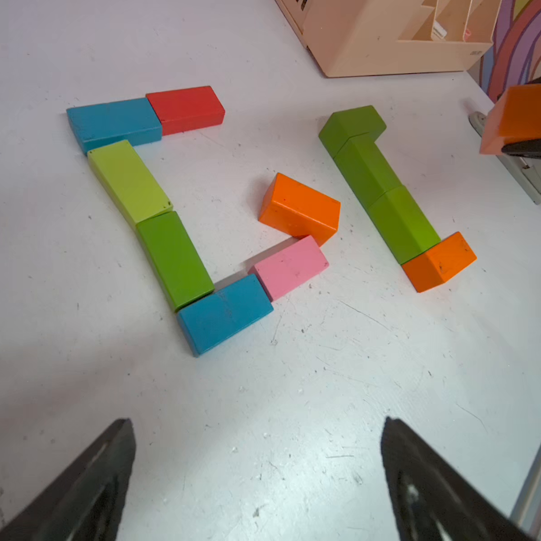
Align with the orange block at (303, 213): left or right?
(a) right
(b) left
a
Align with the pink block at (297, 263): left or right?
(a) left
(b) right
b
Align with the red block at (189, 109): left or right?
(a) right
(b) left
b
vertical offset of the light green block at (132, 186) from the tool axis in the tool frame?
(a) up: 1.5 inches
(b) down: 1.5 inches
a
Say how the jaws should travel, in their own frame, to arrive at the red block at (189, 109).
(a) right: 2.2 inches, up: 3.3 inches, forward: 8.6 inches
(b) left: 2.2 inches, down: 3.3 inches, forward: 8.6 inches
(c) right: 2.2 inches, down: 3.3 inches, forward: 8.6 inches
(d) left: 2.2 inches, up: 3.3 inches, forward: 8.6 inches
d
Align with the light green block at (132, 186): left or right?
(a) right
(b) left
b
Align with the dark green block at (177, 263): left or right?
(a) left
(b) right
a
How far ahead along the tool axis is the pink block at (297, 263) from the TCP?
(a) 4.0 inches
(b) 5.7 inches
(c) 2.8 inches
b
